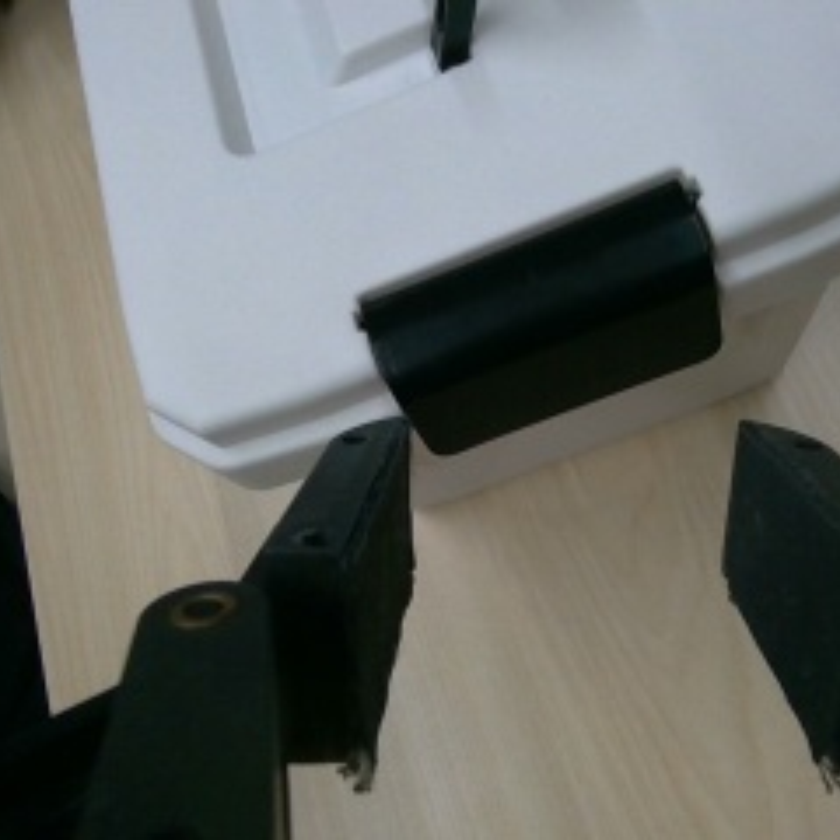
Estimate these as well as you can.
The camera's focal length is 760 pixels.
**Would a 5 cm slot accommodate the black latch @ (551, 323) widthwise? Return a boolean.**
True

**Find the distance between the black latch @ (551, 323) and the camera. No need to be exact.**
15 cm.

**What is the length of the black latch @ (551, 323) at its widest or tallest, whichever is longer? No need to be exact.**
7 cm.

